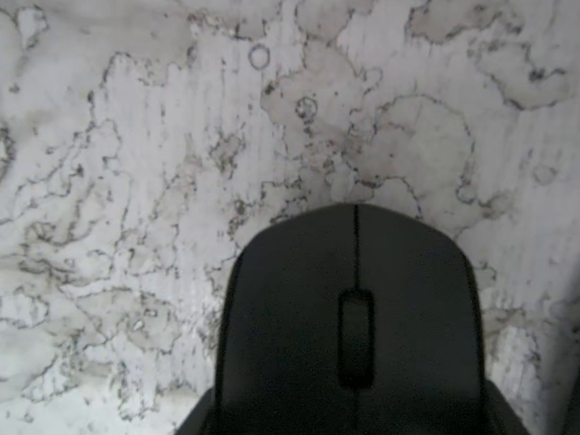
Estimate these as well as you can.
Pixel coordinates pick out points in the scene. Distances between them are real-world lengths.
Input: How far would I have to move to get from pixel [123, 344] to pixel [115, 139] in a straight line? Tell me briefly.
Output: Estimated: 5.4 cm.
Input: More than 20 cm between the camera and pixel [554, 274]? Return a boolean.
Output: False
Input: Not the pixel distance, the real one: how far is pixel [452, 65] from pixel [554, 274]? Tell me briefly.
Output: approx 5.3 cm
Input: From pixel [318, 42], how far is pixel [39, 187]? Answer in a sentence.
Output: They're about 8.3 cm apart.
Input: how far away is pixel [318, 42] from the camera in this shot
Tell me briefly.
Output: Estimated at 8.7 cm.
